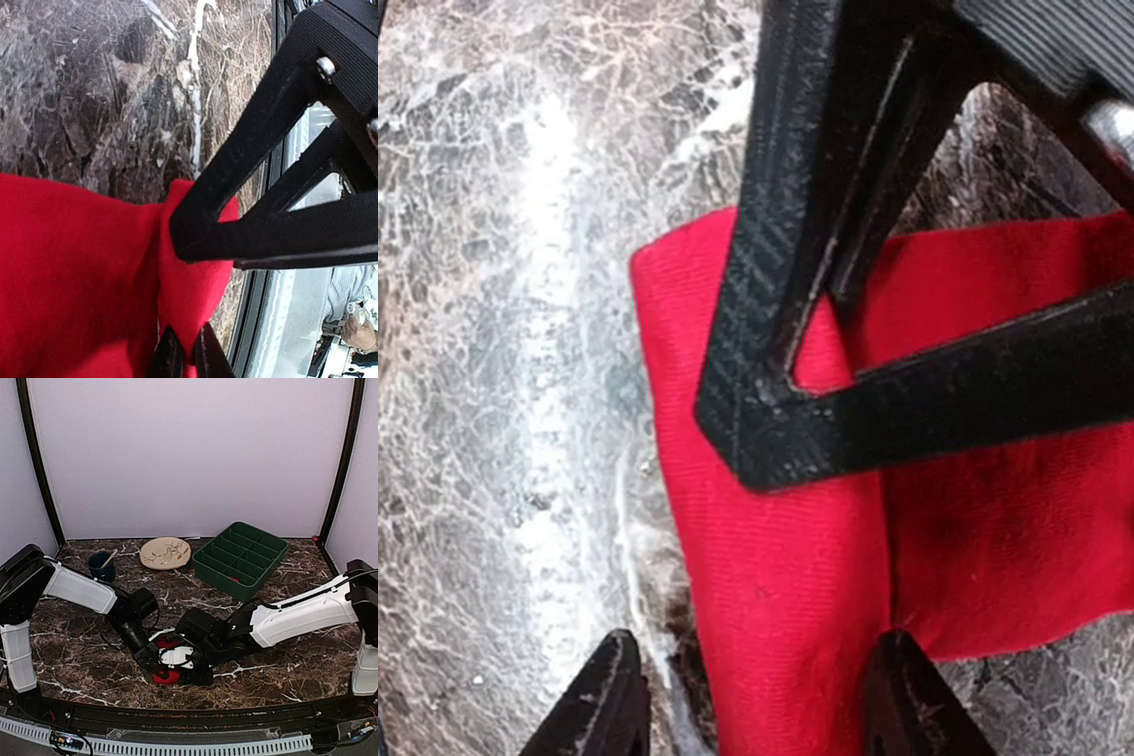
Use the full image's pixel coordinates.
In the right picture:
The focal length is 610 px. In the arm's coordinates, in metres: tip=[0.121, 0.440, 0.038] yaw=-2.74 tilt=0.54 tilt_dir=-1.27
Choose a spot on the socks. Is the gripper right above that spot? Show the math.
Socks: pixel (788, 534)
Spot straight below the gripper: (759, 648)
Offset right in the picture ≈ 0.003 m
Offset up in the picture ≈ 0.016 m
Picture right, in the arm's axes = (cos(yaw), sin(yaw)) = (cos(-2.74), sin(-2.74)) = (-0.920, -0.391)
Picture up, in the arm's axes = (-sin(yaw), cos(yaw)) = (0.391, -0.920)
Move = offset right × picture right + offset up × picture up = 0.003 × (-0.920, -0.391) + 0.016 × (0.391, -0.920) = (0.003, -0.016) m
Goal = tip + move = (0.121, 0.440) + (0.003, -0.016) = (0.124, 0.424) m
Length of the move = √(0.003² + (-0.016)²) = 0.016 m
Lined up (within 0.02 m)? 0.016 < 0.02, so yes
